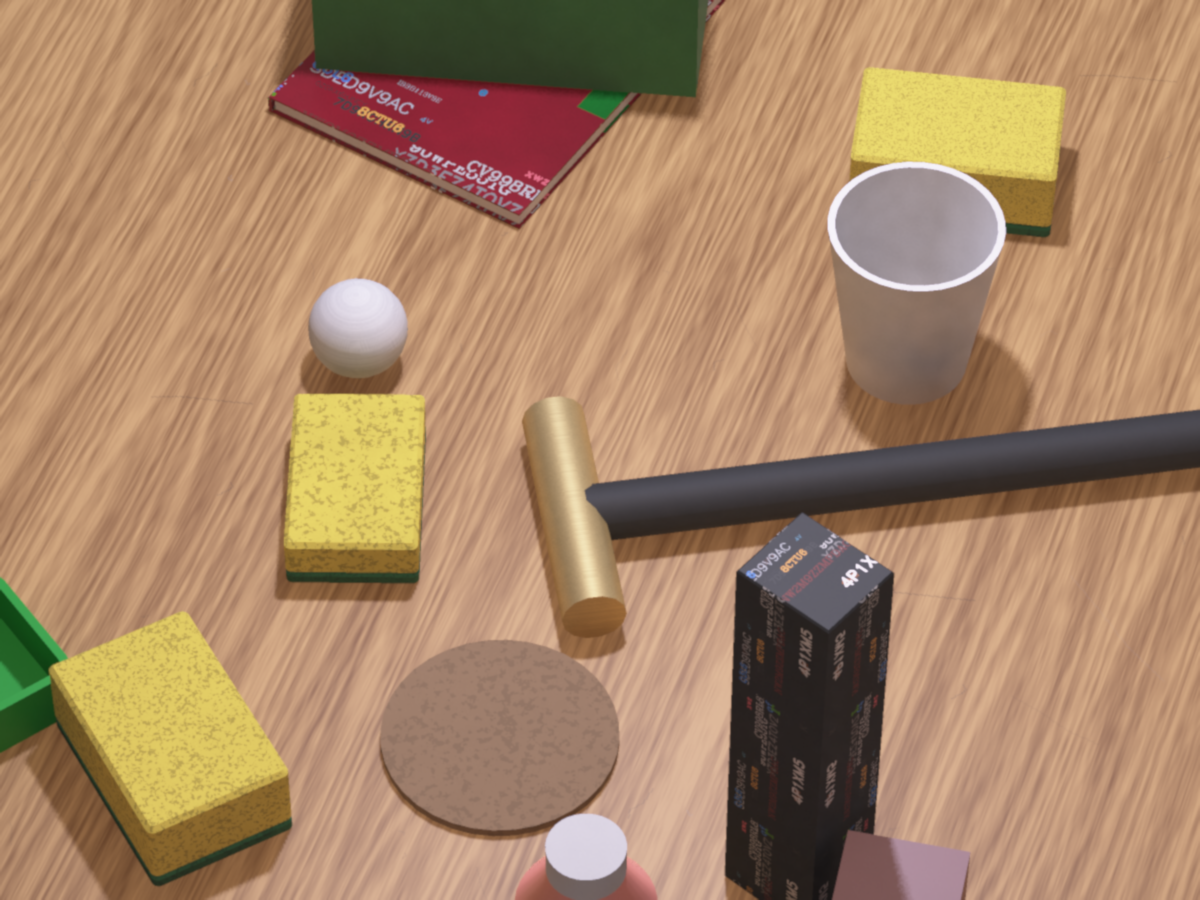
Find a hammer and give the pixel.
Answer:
(803, 486)

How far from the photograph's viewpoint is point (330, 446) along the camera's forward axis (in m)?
1.967

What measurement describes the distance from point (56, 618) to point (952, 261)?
1.354ft

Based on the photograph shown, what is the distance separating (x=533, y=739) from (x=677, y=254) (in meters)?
0.279

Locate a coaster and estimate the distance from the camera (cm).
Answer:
[500, 737], 189.3 cm

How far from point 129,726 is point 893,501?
340 mm

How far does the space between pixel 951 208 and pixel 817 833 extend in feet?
1.104

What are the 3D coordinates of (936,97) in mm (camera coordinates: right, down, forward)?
(149, -156, 2083)

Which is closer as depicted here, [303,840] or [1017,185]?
[303,840]

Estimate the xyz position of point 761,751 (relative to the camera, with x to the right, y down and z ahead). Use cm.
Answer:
(6.1, 11.4, 177.4)

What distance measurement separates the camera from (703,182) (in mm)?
2102

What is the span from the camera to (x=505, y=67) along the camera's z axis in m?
2.121

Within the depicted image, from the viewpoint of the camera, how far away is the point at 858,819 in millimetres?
1810

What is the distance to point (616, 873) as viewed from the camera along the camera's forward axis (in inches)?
67.45

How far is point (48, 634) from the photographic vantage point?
189.9 centimetres

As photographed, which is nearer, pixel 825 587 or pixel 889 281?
pixel 825 587

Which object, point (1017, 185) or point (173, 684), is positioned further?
point (1017, 185)

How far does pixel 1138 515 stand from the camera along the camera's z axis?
1.976 metres

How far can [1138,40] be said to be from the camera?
7.094 feet
